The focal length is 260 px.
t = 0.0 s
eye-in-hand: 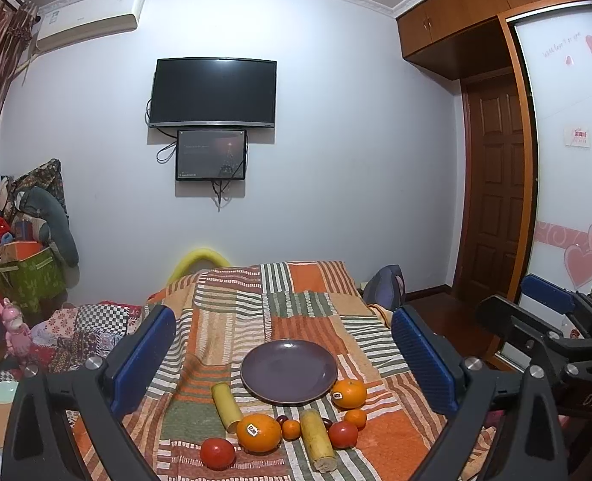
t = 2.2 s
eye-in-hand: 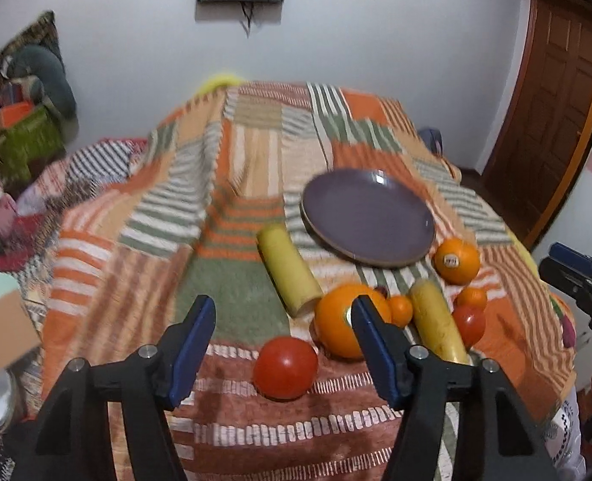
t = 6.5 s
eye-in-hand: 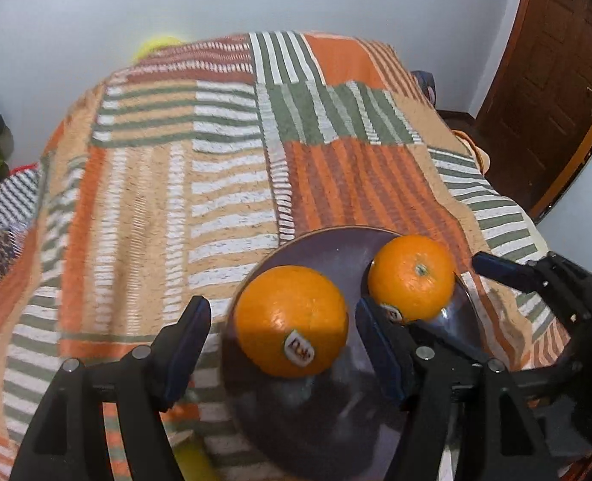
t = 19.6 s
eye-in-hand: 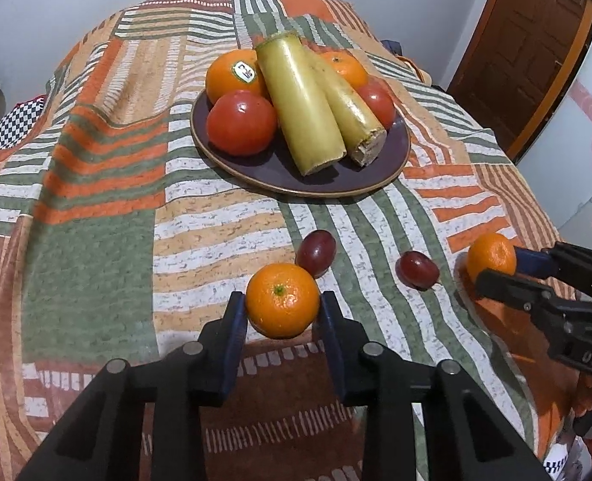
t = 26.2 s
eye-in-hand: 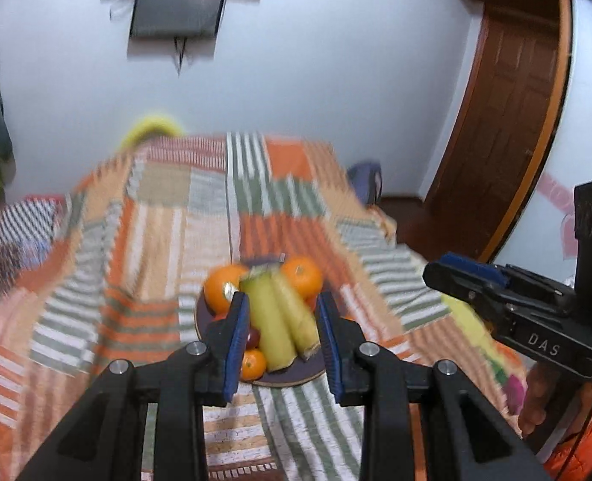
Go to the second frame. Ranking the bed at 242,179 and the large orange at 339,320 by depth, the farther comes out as the bed.
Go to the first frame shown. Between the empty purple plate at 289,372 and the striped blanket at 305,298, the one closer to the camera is the empty purple plate.
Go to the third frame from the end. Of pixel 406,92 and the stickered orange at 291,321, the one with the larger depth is pixel 406,92.
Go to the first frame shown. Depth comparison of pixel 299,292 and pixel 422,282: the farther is pixel 422,282.
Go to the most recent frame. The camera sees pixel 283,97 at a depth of 1.2 metres.
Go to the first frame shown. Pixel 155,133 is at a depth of 1.3 metres.
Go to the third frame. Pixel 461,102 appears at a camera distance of 1.5 metres.
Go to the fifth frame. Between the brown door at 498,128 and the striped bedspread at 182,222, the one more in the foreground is the striped bedspread.
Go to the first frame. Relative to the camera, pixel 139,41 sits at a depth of 1.1 metres.
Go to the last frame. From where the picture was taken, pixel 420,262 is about 0.5 metres away.
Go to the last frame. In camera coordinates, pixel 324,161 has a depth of 0.7 metres.
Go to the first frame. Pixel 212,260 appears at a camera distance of 1.5 metres.
